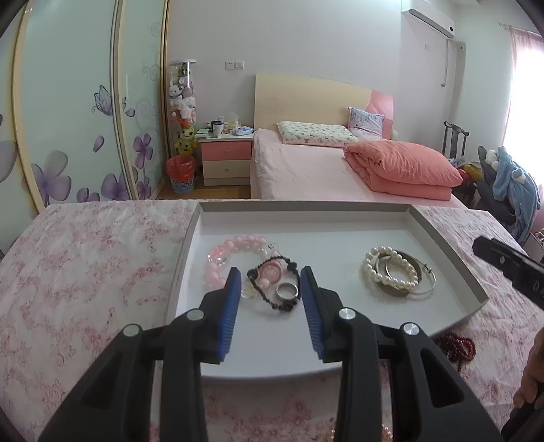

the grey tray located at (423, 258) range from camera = 0.25 m
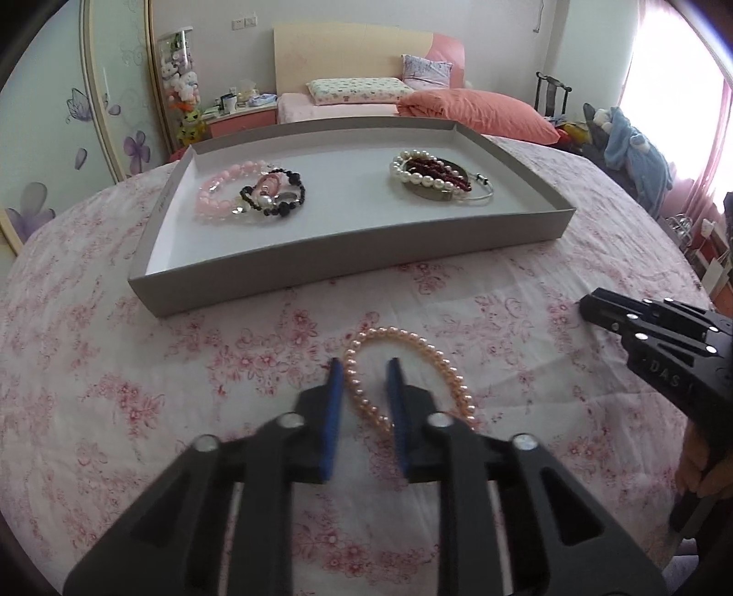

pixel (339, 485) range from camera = 0.10 m
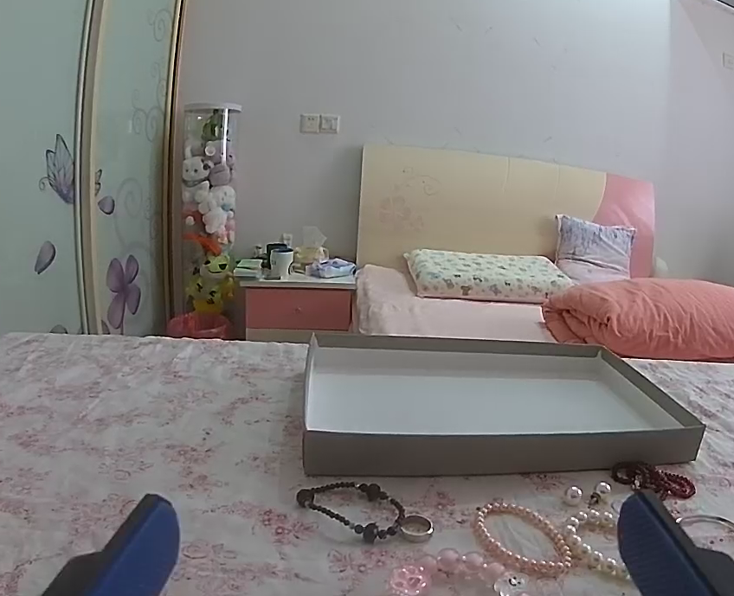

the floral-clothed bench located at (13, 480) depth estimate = 0.30 m
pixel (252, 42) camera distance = 2.21 m
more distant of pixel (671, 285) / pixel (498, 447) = pixel (671, 285)
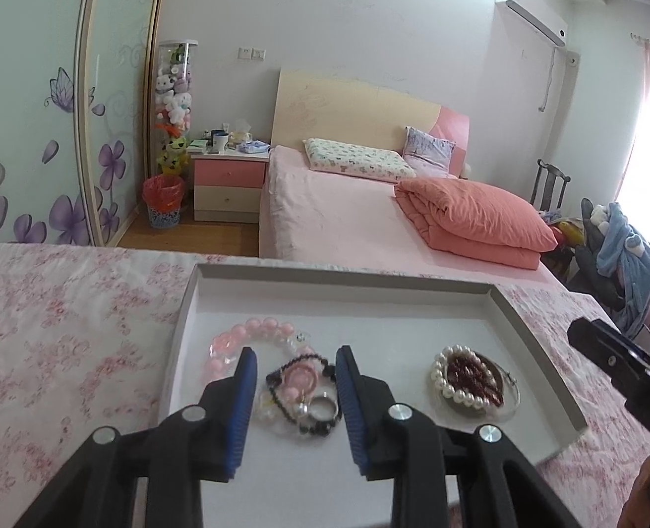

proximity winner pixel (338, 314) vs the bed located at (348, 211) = pixel (338, 314)
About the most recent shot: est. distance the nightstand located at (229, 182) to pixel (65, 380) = 1.74 m
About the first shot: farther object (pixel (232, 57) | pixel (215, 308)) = pixel (232, 57)
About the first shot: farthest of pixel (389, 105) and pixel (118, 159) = pixel (389, 105)
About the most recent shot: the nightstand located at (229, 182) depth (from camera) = 1.74 m
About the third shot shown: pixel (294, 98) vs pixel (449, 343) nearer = pixel (449, 343)
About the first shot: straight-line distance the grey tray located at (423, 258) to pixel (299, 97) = 1.98 m
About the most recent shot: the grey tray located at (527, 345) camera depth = 0.26 m
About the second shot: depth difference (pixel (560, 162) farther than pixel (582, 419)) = 0.25 m
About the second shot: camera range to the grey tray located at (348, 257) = 0.15 m
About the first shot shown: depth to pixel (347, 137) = 1.66 m
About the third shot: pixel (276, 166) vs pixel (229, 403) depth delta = 1.91 m
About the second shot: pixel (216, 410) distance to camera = 0.11 m
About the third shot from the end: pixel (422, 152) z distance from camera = 0.24 m
